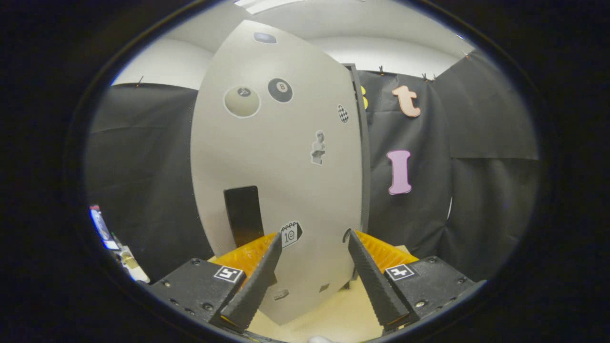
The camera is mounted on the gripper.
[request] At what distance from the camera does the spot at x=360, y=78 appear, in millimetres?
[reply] It's 828 millimetres away.
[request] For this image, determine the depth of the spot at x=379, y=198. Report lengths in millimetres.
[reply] 856 millimetres or so.
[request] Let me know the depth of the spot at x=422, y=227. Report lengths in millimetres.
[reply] The spot at x=422, y=227 sits about 797 millimetres away.
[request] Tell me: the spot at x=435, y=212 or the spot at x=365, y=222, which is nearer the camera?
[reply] The spot at x=365, y=222 is closer.
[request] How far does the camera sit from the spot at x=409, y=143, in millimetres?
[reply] The spot at x=409, y=143 sits about 790 millimetres away.
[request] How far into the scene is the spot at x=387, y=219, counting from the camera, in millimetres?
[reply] Somewhere near 856 millimetres.
